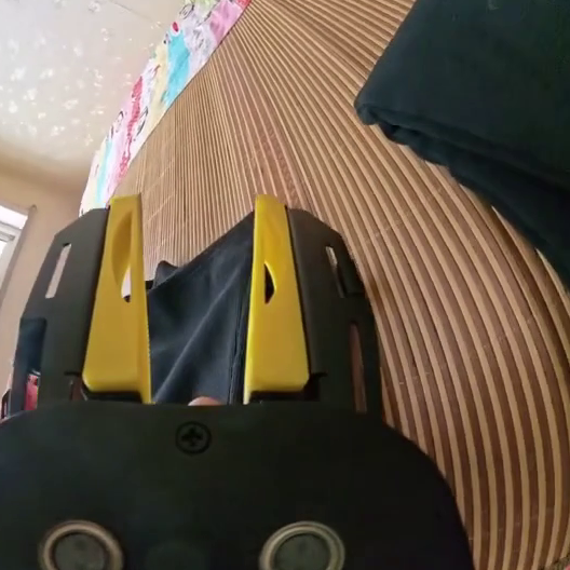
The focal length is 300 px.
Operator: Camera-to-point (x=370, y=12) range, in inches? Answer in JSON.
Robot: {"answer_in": 9.9}
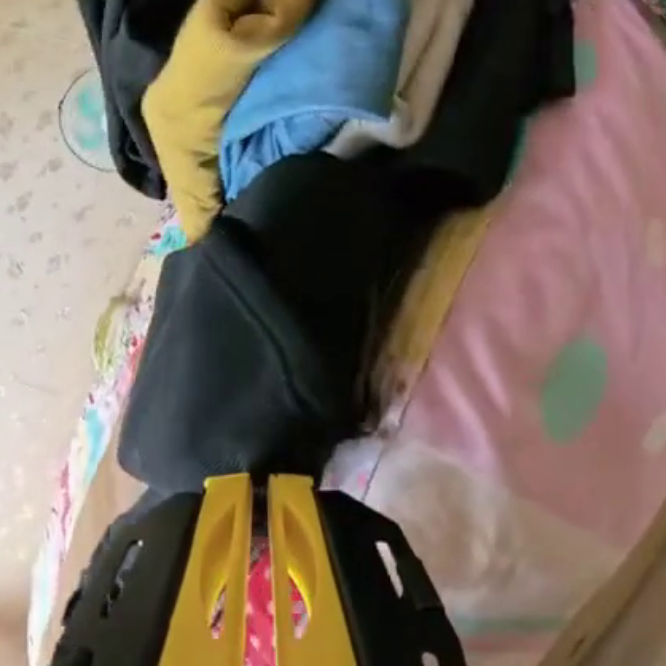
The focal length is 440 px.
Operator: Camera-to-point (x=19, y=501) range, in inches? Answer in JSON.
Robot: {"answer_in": 64.2}
